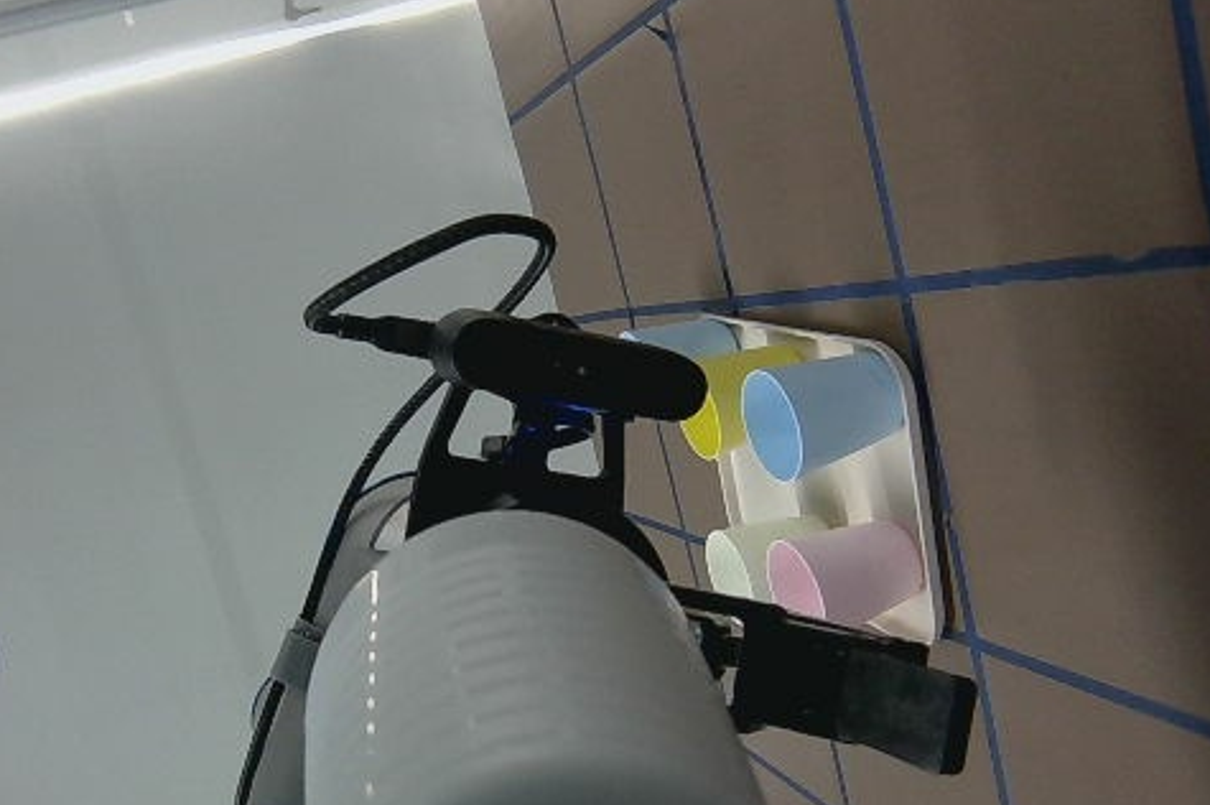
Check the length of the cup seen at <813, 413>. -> 10.3 centimetres.
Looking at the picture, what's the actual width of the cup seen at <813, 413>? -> 6.3 centimetres.
